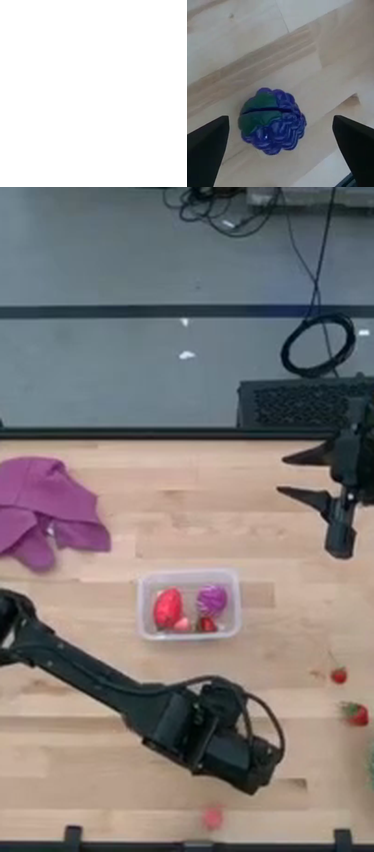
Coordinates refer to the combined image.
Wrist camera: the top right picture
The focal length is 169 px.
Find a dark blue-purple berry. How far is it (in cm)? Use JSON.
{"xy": [271, 127], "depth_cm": 12.0}
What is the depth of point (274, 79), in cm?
15.6
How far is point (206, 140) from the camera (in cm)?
7.4
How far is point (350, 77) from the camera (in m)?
0.190
